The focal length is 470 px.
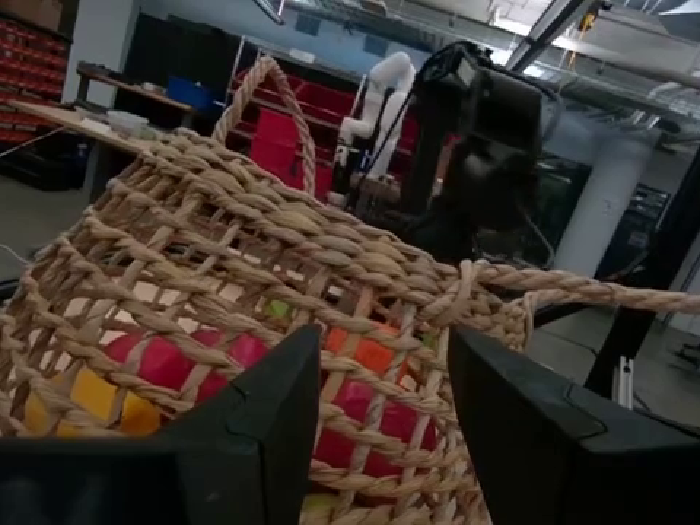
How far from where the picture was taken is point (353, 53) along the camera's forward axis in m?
4.380

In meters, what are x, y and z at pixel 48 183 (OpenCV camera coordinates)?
(-2.187, -0.578, 3.400)

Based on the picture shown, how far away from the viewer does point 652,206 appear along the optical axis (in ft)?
14.866

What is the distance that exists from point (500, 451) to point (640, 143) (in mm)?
5285

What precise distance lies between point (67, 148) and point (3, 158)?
16.57 inches

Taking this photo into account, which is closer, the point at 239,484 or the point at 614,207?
the point at 239,484

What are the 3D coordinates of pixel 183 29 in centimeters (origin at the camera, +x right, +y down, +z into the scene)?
(-145.9, -203.3, 411.1)

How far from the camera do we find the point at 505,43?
4.084m

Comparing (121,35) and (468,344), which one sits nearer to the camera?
(468,344)

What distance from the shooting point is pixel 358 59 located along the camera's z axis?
172.64 inches

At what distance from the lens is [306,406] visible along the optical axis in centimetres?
8.3

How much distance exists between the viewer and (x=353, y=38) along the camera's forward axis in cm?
436.8

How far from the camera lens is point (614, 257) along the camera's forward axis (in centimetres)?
459.3

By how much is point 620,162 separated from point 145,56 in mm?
4496

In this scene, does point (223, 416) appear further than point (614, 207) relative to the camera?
No

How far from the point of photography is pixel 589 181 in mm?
4608

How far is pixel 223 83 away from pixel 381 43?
58.85 inches
